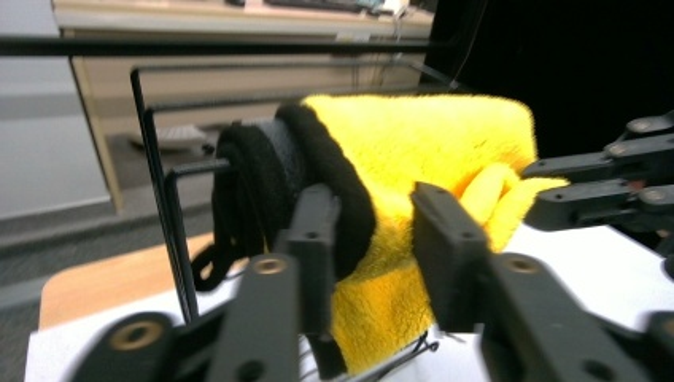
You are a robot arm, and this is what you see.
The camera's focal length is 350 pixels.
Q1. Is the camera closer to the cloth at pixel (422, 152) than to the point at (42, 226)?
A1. Yes

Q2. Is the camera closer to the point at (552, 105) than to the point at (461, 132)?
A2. No

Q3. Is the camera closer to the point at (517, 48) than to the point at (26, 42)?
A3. No

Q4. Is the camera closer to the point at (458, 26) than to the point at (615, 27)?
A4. No

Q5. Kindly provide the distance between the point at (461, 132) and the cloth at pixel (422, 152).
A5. 25 millimeters

